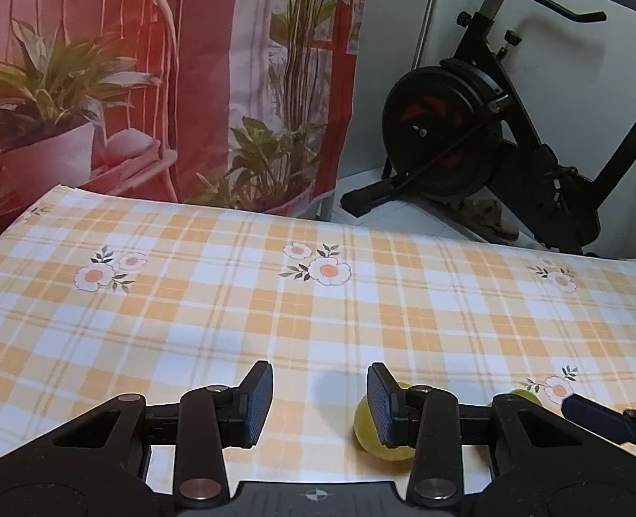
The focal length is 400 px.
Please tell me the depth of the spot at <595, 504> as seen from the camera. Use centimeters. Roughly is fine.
4 cm
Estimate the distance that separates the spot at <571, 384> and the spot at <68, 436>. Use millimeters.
347 mm
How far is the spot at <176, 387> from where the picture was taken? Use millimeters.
244 mm
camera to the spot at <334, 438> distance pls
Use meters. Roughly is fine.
0.23 m
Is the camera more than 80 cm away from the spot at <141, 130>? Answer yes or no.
no
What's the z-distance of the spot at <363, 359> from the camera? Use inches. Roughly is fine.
11 in
